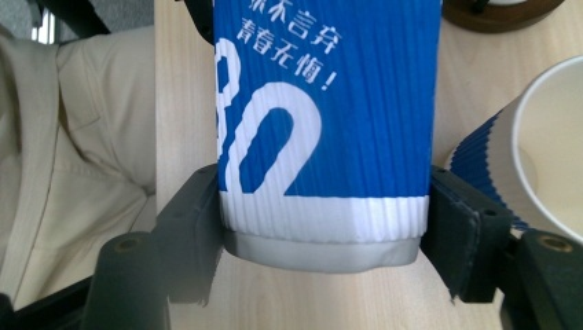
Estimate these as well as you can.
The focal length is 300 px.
Q1. For this image, is the surface at <382, 245> less than 100 mm away from the camera? Write 1 for yes and 0 for no.
A1. 1

Q2. Need to know the nearer one: the surface at <417, 32> or the surface at <205, 106>.
A2. The surface at <417, 32>.

Q3. The surface at <549, 63> is how far from the camera? A rough figure will do.
A3. 210 mm.

Q4. I need to know: is the surface at <212, 149> nearer the camera than the surface at <314, 246> is? Write 1 for yes and 0 for no.
A4. 0

